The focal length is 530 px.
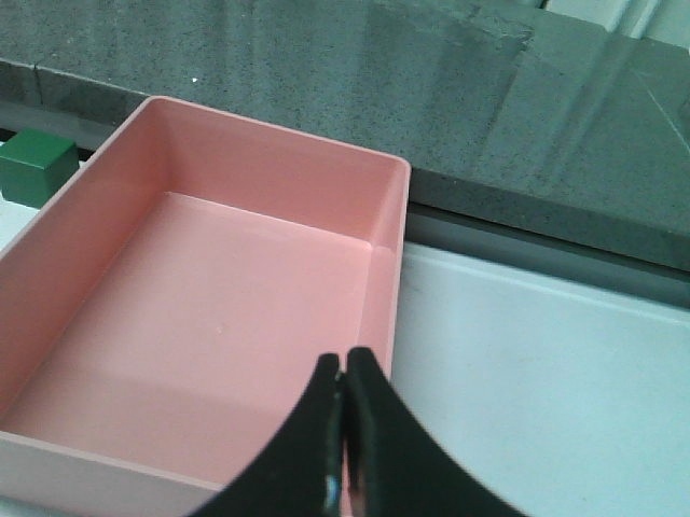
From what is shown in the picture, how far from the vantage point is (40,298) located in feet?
1.179

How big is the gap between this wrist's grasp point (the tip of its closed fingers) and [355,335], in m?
0.341

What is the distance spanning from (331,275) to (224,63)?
25.8cm

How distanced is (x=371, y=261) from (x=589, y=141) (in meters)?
0.301

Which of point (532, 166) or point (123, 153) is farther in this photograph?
point (532, 166)

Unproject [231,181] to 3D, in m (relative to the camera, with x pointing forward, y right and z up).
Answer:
(0.520, -0.108, 0.063)

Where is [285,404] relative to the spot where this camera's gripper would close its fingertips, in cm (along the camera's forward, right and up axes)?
(27.5, -4.4, -8.5)

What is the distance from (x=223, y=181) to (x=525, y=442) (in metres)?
0.353

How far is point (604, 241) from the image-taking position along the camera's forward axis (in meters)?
0.523

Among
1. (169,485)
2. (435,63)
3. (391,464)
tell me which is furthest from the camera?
(435,63)

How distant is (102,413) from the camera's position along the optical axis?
35.9cm

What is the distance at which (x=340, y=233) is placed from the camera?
1.785 feet

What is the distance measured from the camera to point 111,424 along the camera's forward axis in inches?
13.94

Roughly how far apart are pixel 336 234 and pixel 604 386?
0.283 metres

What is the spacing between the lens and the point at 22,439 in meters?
0.245

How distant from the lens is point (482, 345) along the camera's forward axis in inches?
18.90

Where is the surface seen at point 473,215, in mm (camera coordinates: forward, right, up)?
(524, 131, 30)

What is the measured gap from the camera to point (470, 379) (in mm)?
449

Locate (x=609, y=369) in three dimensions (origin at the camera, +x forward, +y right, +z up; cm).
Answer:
(49.1, 24.6, -11.4)

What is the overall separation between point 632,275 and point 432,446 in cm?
56.3

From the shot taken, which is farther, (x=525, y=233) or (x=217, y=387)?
(x=525, y=233)

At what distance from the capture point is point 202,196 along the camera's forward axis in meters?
0.537

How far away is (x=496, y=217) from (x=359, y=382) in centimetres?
45.4

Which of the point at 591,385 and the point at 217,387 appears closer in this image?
the point at 217,387

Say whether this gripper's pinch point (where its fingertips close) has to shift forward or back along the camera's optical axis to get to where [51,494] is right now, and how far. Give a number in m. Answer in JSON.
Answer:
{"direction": "forward", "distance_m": 0.172}

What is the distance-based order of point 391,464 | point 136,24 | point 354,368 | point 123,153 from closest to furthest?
point 391,464 < point 354,368 < point 123,153 < point 136,24

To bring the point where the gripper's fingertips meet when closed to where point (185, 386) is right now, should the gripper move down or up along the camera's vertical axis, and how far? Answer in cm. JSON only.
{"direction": "down", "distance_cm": 6.9}
